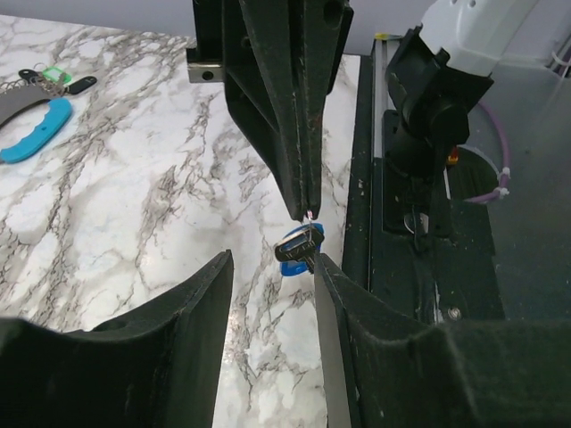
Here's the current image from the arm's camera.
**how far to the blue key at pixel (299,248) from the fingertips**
1.3 centimeters

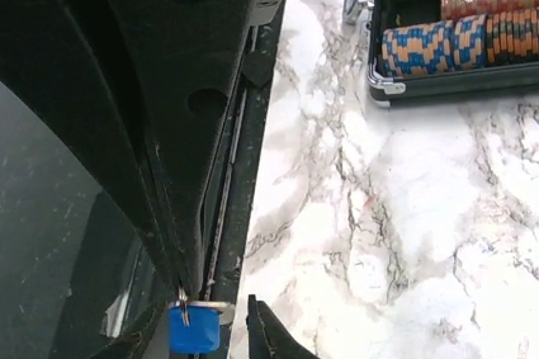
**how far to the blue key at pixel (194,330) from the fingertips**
2.3 centimeters

